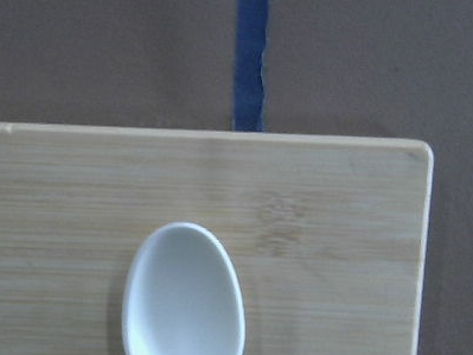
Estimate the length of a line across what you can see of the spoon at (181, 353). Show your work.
True size ~ 3.3 cm
Edge pixels: (125, 353), (242, 353)
Size in pixels = 242 - 125 = 117 px
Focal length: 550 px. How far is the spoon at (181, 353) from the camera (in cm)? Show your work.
Distance = focal length * true size / size in pixels = 550 * 3.3 / 117 = 15.5 cm
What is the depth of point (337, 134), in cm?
16.7
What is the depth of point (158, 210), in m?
0.158
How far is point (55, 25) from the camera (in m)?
0.162
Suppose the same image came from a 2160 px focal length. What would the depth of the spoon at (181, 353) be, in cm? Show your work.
Distance = focal length * true size / size in pixels = 2160 * 3.3 / 117 = 60.9 cm
